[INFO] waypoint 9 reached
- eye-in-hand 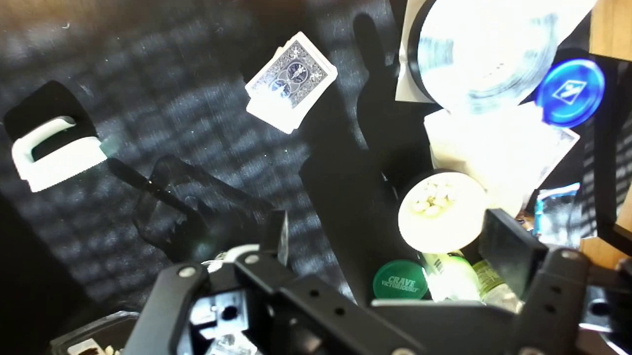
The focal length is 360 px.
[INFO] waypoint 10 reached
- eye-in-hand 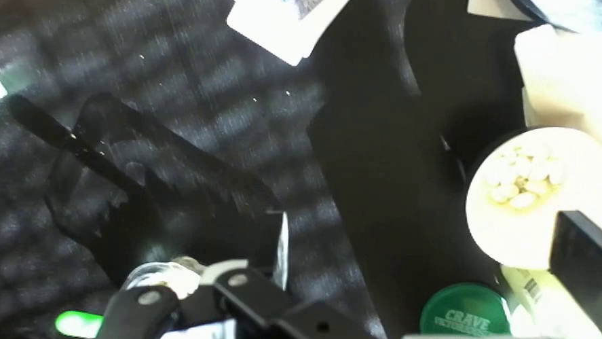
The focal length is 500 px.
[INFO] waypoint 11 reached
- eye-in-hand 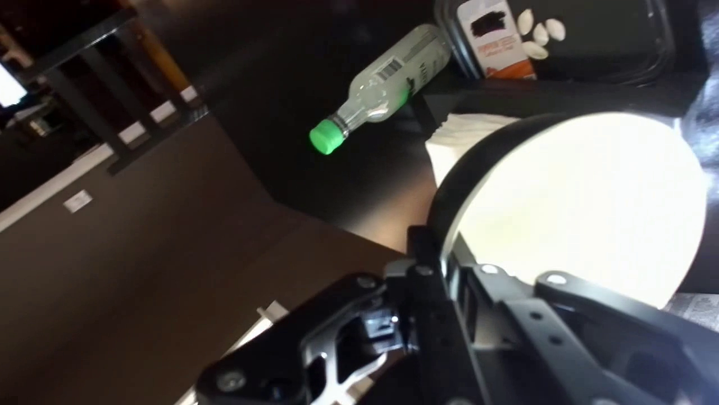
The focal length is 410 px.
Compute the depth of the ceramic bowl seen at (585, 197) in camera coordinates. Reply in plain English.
Somewhere near 18.8 cm.
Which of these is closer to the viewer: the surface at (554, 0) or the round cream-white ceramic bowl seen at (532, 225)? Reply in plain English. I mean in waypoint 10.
The surface at (554, 0) is closest.
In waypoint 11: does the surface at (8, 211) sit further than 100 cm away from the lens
Yes.
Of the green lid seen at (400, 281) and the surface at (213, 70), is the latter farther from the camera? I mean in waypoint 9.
No.
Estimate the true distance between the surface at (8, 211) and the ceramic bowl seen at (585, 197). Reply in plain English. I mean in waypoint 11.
About 256.6 cm apart.
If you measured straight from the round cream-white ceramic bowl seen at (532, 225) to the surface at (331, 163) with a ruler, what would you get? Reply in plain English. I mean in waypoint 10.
Roughly 17.5 cm.
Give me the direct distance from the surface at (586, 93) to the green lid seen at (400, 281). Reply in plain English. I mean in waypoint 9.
Close to 36.1 cm.
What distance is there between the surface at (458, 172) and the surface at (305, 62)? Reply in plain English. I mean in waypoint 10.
Approximately 16.2 cm.
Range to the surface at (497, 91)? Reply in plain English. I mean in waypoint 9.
Around 42.0 cm.
